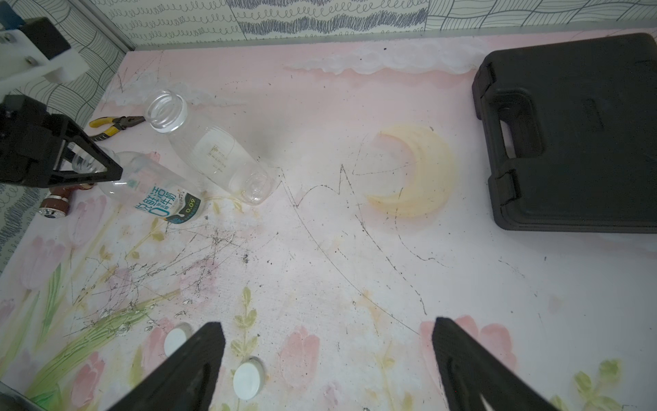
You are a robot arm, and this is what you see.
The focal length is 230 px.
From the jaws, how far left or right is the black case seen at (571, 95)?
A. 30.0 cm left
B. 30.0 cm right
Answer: B.
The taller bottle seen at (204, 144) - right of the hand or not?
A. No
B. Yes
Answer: A.
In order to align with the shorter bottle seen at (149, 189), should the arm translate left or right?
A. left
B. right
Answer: A.
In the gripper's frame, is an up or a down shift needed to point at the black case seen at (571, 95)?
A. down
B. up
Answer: B.
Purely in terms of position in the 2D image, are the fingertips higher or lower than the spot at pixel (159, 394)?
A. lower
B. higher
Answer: B.
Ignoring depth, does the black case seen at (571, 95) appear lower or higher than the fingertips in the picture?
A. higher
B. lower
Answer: A.
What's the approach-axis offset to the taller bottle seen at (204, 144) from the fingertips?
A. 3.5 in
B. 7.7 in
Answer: B.
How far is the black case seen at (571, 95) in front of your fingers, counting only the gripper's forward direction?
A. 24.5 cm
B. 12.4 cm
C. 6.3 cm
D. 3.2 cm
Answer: A.
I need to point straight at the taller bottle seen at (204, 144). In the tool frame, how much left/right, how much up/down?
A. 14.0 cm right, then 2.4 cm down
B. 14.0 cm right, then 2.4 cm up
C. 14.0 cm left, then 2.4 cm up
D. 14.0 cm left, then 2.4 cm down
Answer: C.
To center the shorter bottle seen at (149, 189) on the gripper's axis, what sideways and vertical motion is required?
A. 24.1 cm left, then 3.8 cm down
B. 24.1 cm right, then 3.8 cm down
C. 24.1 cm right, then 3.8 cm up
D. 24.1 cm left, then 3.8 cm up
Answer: A.
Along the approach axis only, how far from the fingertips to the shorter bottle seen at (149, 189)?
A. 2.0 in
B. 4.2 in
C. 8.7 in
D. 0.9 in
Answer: C.
